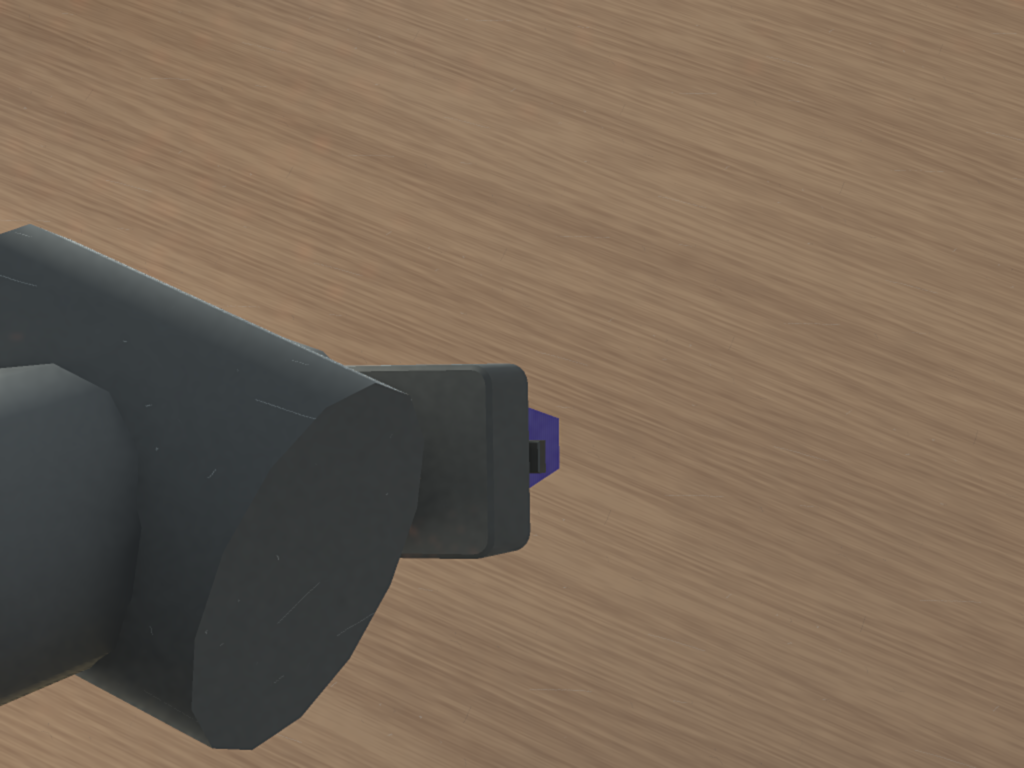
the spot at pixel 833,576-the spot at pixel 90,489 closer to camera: spot at pixel 90,489
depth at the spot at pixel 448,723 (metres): 2.10
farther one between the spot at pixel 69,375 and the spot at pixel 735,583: spot at pixel 735,583
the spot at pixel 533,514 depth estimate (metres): 2.25
